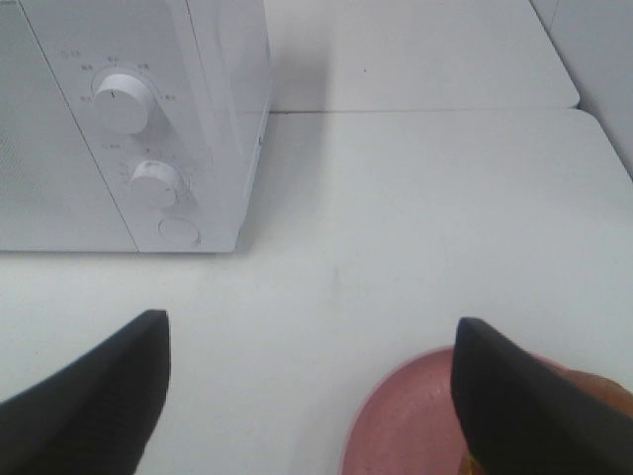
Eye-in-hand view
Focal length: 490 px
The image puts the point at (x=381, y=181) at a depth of 521 mm.
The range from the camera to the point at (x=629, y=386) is 348 mm.
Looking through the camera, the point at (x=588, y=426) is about 72 mm away.
